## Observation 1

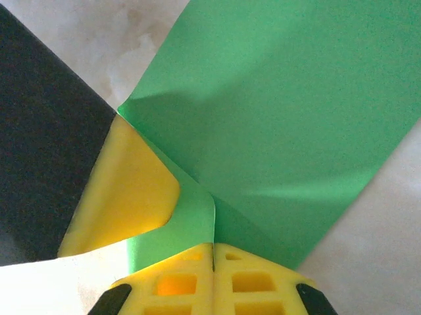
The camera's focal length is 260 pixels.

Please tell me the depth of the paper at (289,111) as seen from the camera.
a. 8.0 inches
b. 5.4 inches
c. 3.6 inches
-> c
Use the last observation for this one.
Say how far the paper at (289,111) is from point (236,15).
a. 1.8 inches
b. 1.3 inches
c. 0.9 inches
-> a
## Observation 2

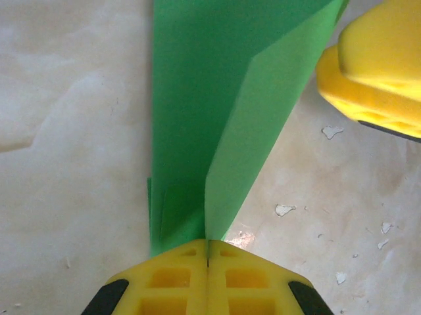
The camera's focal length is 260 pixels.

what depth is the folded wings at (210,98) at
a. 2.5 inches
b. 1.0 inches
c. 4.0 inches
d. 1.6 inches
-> c
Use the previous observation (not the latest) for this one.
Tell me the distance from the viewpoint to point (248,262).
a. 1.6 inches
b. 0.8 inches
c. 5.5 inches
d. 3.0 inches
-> d
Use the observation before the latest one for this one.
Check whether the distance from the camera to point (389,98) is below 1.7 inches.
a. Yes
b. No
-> b
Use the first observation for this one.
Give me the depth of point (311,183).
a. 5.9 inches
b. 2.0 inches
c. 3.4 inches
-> c
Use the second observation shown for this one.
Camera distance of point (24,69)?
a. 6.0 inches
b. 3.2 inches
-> b
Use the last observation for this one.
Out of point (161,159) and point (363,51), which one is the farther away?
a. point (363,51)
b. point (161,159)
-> b
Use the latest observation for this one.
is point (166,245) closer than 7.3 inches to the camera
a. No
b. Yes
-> b
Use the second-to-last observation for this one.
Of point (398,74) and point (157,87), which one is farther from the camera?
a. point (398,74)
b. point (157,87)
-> b
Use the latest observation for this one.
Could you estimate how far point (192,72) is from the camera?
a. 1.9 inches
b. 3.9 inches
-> b
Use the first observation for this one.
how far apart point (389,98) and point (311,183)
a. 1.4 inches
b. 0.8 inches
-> a
